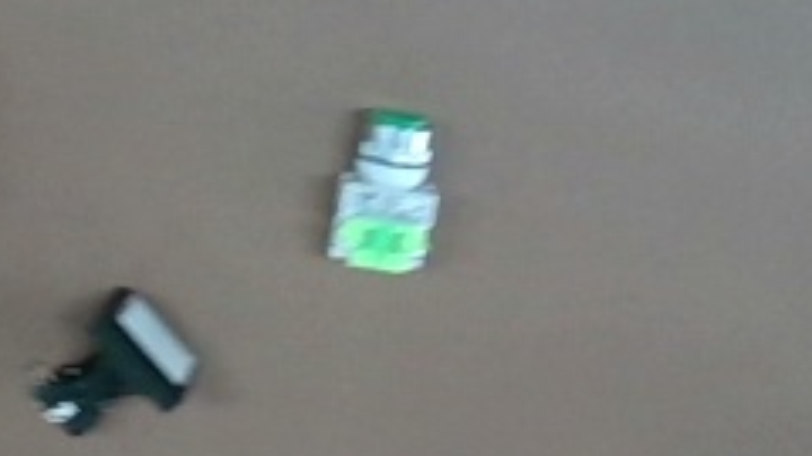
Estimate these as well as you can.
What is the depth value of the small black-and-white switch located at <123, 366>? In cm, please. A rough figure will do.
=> 54 centimetres, roughly.
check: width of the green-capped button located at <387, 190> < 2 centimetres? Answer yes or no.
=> no
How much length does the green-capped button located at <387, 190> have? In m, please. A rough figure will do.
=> That's around 0.07 metres.
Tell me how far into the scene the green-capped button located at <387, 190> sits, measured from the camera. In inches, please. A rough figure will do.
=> That's 21 inches.
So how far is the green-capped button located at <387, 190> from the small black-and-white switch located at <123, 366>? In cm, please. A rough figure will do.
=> Best guess: 13 centimetres.
